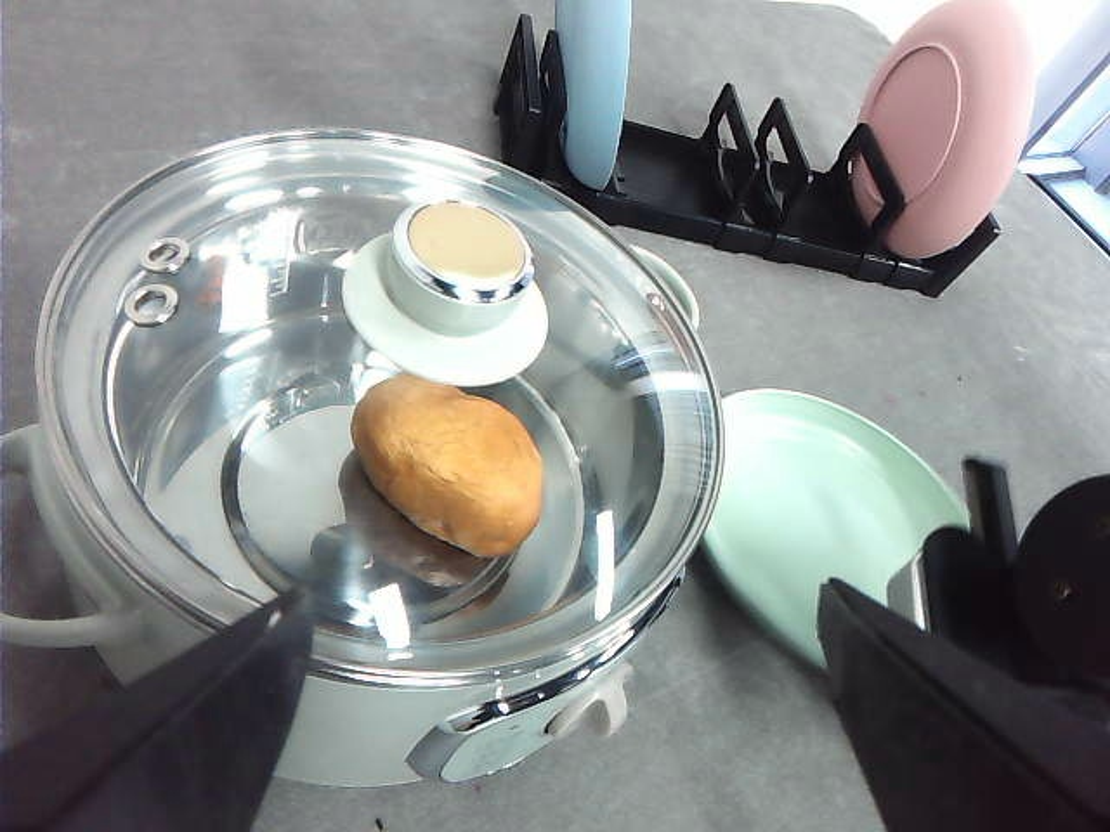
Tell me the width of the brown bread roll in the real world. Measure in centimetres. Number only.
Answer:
6.0
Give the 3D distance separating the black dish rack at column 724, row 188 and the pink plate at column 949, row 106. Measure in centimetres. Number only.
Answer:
17.2
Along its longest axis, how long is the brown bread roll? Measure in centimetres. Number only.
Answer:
8.8
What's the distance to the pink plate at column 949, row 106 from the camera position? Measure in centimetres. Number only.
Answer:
58.3
